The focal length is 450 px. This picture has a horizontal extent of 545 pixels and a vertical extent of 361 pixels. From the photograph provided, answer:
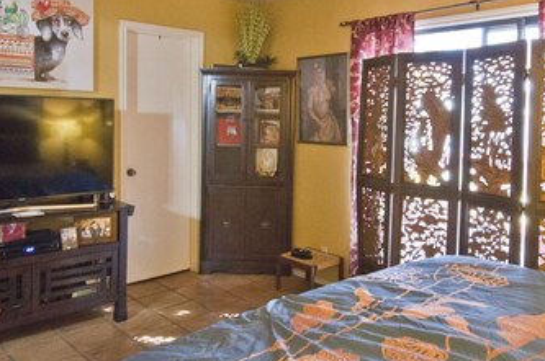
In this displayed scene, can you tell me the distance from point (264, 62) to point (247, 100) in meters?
0.40

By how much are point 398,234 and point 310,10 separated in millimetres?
2171

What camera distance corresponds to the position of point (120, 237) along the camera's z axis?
347 cm

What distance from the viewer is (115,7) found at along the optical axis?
12.4 feet

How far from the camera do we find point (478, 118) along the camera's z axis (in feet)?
8.68

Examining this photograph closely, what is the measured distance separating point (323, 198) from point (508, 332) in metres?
2.71

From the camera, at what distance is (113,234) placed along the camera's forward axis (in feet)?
11.3

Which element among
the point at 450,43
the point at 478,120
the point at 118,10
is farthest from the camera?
the point at 118,10

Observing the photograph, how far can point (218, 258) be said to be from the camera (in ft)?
14.4

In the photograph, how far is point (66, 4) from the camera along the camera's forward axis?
3.54 metres

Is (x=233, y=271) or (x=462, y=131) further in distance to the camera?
(x=233, y=271)

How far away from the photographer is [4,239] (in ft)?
10.0

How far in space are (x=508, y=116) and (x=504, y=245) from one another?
30.1 inches

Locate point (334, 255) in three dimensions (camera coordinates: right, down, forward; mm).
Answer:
(555, 629, 3913)

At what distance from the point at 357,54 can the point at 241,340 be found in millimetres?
2710

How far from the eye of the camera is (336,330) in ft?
4.64

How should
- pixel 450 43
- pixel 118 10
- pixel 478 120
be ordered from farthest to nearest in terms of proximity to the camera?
pixel 118 10, pixel 450 43, pixel 478 120

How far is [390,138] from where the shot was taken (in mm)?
3100

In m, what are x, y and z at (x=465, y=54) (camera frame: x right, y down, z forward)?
(1.24, -0.81, 2.69)

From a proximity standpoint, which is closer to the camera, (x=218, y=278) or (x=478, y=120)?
(x=478, y=120)

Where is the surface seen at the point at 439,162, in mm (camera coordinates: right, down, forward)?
(1113, -124, 2875)

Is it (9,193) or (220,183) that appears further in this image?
(220,183)

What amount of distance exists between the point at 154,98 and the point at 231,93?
69 cm
